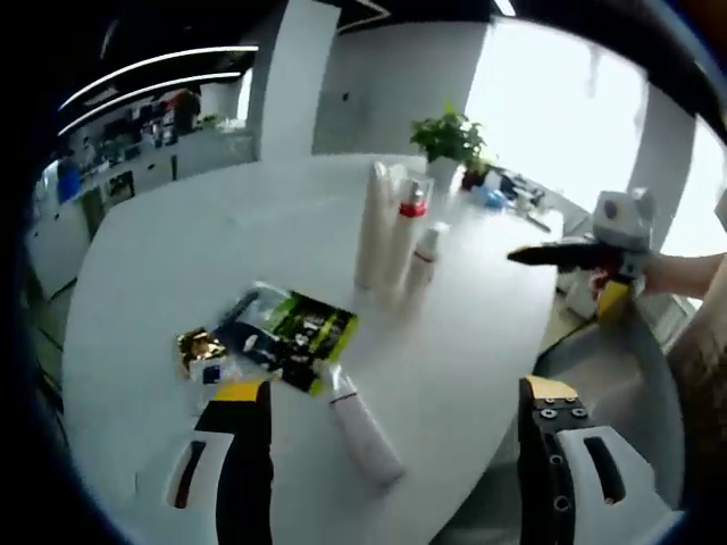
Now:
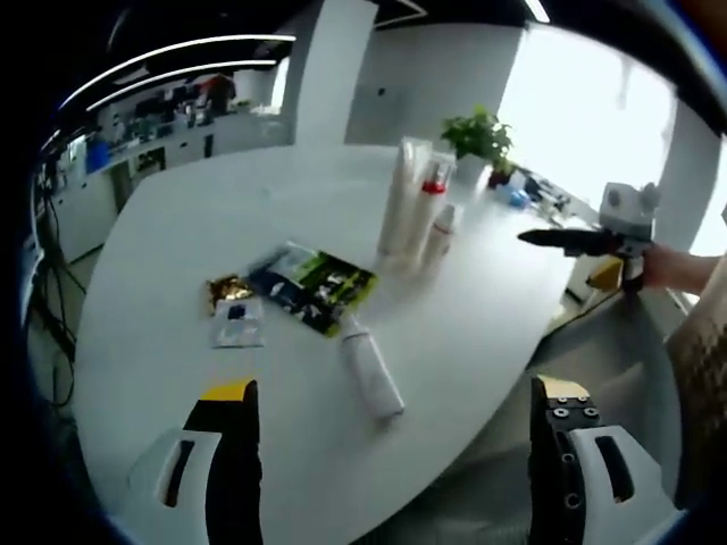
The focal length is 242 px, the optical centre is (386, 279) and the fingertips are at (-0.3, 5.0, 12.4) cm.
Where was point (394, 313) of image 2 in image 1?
[380, 357]
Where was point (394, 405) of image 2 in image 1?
[394, 470]
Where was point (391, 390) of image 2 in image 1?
[388, 456]
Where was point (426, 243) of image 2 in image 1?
[408, 273]
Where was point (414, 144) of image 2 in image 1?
[387, 163]
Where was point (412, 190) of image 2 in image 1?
[389, 214]
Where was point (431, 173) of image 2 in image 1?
[408, 193]
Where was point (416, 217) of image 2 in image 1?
[395, 244]
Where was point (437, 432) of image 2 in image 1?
[440, 483]
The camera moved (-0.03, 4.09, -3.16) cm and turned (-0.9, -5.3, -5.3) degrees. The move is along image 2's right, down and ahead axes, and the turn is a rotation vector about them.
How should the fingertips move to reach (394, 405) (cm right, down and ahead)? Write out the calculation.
In image 1: (394, 470)
Lens distortion: too large to triangulate
Depth by eye ≈ 17.5 cm
Right of the camera ≈ 0.6 cm
Down from the camera ≈ 10.1 cm
From the fingertips = (right, down, depth) − fingertips = (0.6, 10.1, 17.5) − (-0.3, 5.0, 12.4) = (0.9, 5.1, 5.1) cm
If I closed now, would that point be between the fingertips? no
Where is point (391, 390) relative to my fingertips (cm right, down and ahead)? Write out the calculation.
In image 1: (388, 456)
Lens distortion: too large to triangulate
Depth by eye ≈ 18.5 cm
Right of the camera ≈ 0.4 cm
Down from the camera ≈ 9.1 cm
From the fingertips = (right, down, depth) − fingertips = (0.4, 9.1, 18.5) − (-0.3, 5.0, 12.4) = (0.7, 4.1, 6.1) cm
If I closed now, would that point be between the fingertips? no
